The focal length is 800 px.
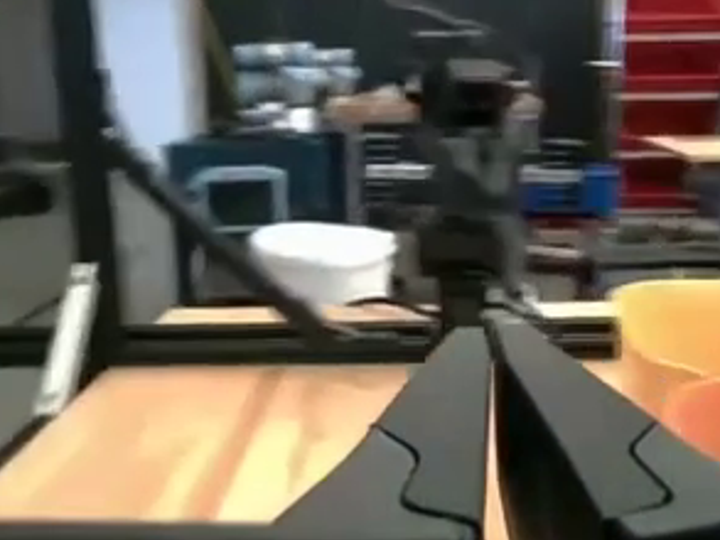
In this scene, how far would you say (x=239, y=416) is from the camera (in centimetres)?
69.6

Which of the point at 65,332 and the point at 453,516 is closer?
the point at 453,516

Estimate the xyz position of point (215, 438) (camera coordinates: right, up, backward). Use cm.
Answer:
(-11.4, -13.3, -65.7)

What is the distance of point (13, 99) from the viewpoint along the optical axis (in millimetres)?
4429

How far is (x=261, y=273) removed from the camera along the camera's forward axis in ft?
2.593

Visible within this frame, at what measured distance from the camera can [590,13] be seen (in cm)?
411.9

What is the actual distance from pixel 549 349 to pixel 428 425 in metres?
0.026

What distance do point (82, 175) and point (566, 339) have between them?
1.619 ft

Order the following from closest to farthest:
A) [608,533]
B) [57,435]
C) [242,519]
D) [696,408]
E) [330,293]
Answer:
[608,533] → [696,408] → [242,519] → [57,435] → [330,293]

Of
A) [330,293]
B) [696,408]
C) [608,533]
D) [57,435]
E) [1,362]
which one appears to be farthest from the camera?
[330,293]

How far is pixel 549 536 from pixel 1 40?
489.6cm

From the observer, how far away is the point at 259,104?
289.5 cm

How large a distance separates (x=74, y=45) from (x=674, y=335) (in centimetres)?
59.1

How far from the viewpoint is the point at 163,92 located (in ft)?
15.603

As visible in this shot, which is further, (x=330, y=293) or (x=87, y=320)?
(x=330, y=293)

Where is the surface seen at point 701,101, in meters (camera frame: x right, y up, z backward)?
(1.728, 0.849, -3.890)

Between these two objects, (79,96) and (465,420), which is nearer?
(465,420)

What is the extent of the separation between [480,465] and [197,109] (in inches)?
192.20

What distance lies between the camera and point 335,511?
0.062 metres

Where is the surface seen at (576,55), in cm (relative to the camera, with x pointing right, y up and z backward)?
(115.5, 114.5, -413.7)

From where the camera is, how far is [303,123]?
111.43 inches

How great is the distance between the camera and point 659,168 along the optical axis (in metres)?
3.874

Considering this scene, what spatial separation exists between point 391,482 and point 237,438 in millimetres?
608
